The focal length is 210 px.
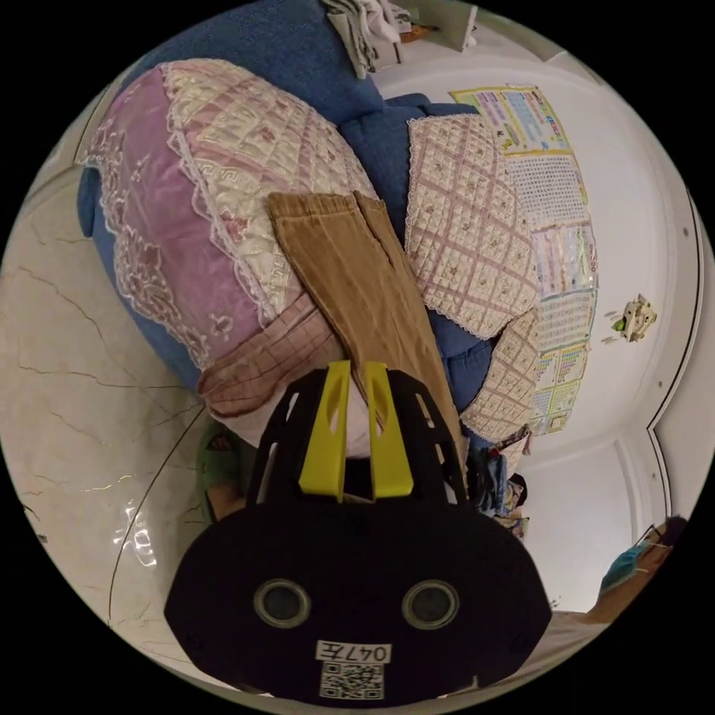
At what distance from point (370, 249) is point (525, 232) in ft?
4.048

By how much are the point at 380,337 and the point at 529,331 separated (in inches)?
64.56

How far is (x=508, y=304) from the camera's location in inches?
46.74

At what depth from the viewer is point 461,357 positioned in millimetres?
1487

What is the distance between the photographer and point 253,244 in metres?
0.221

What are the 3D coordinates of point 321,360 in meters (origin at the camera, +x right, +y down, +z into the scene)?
(-0.055, -0.005, 0.302)

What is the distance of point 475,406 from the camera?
1.618 m

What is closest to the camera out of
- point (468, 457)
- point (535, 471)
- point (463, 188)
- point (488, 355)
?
point (463, 188)

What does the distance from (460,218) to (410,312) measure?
707 millimetres

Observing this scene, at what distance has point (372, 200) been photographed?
0.693 meters

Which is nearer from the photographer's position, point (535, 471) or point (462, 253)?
point (462, 253)

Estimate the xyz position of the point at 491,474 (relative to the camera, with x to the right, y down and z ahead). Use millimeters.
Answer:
(1077, 898, 1364)

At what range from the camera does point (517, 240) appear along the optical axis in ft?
3.086

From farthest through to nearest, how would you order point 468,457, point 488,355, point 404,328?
point 468,457
point 488,355
point 404,328

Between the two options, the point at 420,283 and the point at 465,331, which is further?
the point at 465,331

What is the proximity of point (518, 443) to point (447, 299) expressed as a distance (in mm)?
2340

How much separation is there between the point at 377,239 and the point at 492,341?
1287 millimetres

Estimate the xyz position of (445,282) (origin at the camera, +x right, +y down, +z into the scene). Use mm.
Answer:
(479, -450, 1055)

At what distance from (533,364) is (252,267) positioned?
210.5cm

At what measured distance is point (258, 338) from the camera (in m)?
0.247

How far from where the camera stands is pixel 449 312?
3.780 feet

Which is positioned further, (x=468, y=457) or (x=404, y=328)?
(x=468, y=457)

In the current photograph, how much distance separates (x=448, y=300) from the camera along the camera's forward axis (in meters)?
1.112
